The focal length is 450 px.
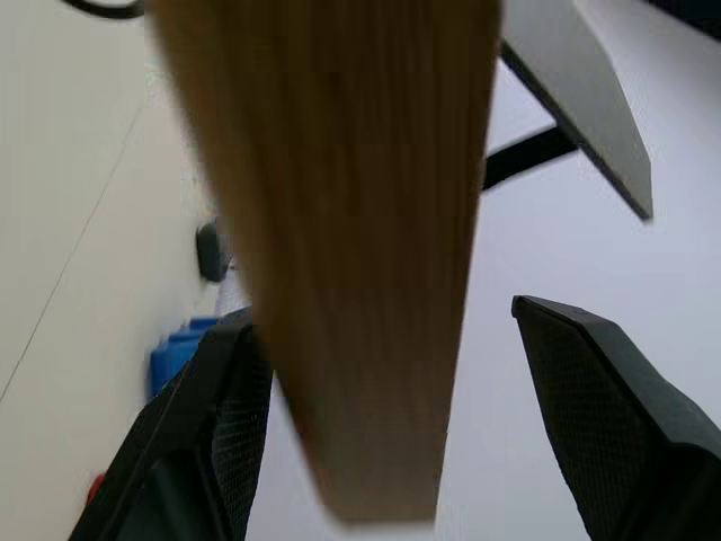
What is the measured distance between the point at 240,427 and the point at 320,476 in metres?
0.039

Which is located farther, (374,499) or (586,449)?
(374,499)

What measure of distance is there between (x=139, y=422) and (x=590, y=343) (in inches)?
2.78

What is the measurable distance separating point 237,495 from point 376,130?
5.8cm

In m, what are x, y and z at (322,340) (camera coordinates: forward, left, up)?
(0.071, 0.005, -0.011)

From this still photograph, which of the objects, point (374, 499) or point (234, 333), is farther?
point (374, 499)

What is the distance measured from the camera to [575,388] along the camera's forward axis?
2.98 inches

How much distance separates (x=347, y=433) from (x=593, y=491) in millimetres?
44

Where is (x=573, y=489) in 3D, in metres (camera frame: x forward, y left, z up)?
(0.076, -0.038, -0.038)

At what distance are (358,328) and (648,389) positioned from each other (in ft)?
0.140

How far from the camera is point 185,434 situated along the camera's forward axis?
0.058 m

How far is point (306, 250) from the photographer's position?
6.2cm

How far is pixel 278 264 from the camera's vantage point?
63 millimetres

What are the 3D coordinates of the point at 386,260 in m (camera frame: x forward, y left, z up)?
(0.063, -0.005, 0.001)

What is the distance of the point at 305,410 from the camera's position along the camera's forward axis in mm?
83

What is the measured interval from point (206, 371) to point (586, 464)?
6.3 cm

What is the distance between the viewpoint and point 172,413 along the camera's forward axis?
0.062 m

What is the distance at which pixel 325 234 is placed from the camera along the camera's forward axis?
61mm

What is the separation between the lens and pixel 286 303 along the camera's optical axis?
2.61 inches

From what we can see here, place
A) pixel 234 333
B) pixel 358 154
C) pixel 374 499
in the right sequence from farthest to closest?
pixel 374 499
pixel 234 333
pixel 358 154

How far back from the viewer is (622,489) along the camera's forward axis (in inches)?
2.51

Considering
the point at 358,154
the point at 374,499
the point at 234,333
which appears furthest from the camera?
the point at 374,499

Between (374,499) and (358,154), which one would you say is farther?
(374,499)
